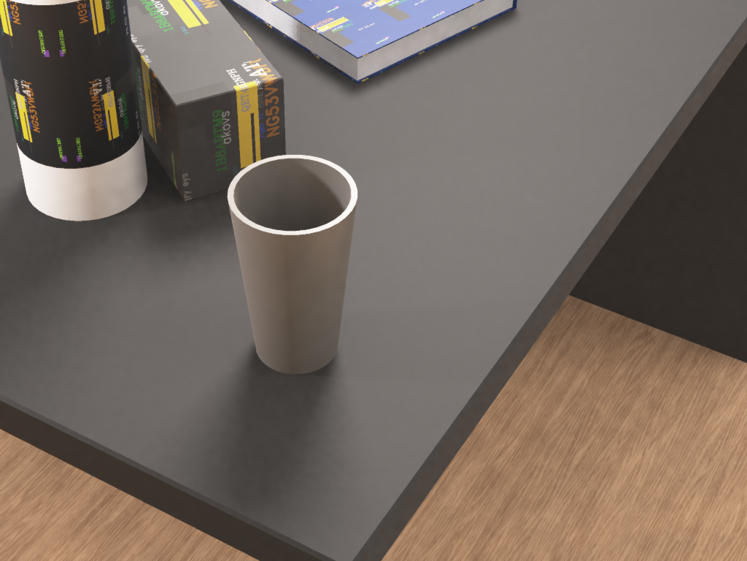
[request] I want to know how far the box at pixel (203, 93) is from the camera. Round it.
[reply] 80 centimetres
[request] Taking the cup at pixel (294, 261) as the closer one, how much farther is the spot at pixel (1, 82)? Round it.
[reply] 27 centimetres
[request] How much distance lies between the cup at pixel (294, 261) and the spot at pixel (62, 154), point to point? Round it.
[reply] 20 centimetres
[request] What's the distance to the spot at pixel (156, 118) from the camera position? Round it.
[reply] 84 centimetres
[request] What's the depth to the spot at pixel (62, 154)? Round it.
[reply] 79 centimetres
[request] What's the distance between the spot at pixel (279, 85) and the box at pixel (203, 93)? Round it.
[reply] 5 centimetres
